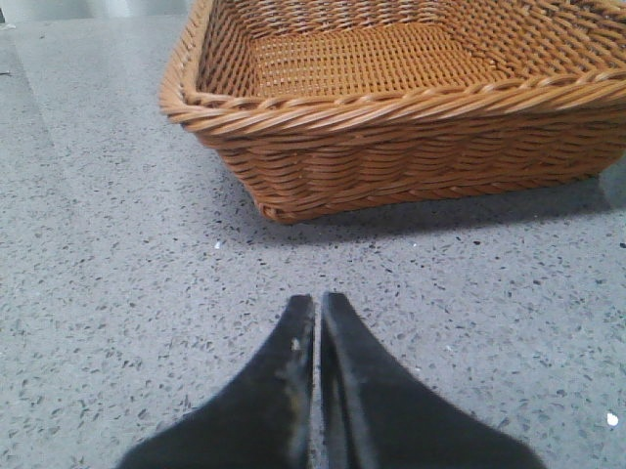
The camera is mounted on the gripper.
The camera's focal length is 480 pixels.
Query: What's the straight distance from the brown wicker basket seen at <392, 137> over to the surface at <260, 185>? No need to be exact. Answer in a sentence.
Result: The distance is about 59 millimeters.
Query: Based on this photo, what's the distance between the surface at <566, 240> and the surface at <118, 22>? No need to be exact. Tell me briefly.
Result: Roughly 537 millimeters in a straight line.
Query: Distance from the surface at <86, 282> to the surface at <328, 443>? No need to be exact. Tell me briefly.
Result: Somewhere around 140 millimeters.
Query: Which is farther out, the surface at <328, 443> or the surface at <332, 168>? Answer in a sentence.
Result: I think the surface at <332, 168>.
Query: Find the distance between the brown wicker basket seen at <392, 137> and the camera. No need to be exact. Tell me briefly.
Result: 182 millimeters.
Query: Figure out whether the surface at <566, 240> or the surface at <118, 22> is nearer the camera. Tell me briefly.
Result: the surface at <566, 240>
